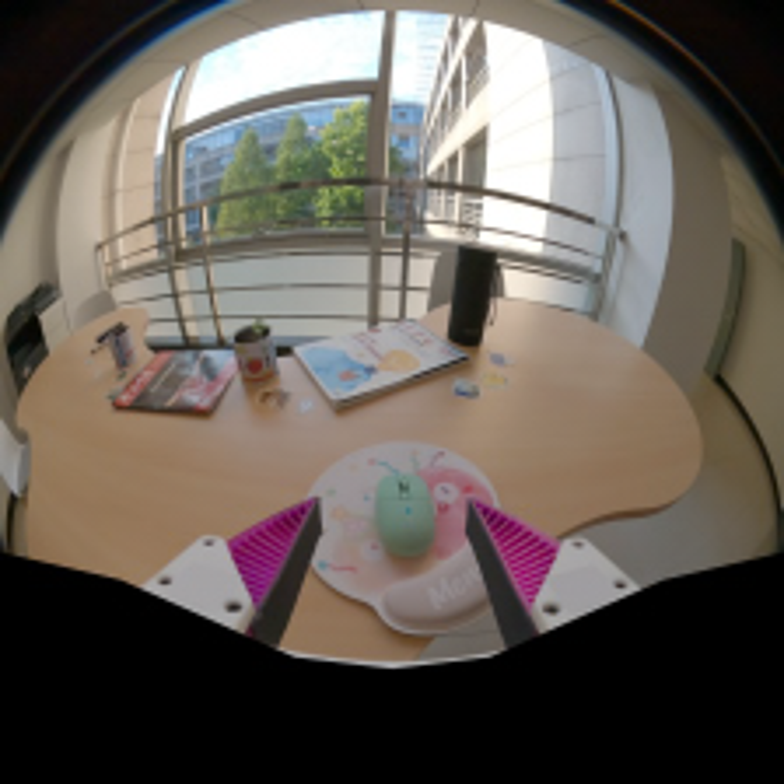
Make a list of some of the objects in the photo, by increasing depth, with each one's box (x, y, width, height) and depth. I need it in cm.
- pink mouse pad: [308, 441, 192, 193]; 23.2 cm
- green computer mouse: [374, 472, 60, 84]; 29.3 cm
- small potted plant: [234, 318, 42, 64]; 45.4 cm
- red magazine: [112, 350, 126, 63]; 49.3 cm
- small sticker: [452, 378, 28, 21]; 52.0 cm
- white book: [294, 318, 175, 92]; 52.7 cm
- small sticker: [483, 371, 25, 17]; 54.1 cm
- black cylindrical bottle: [448, 248, 49, 98]; 55.5 cm

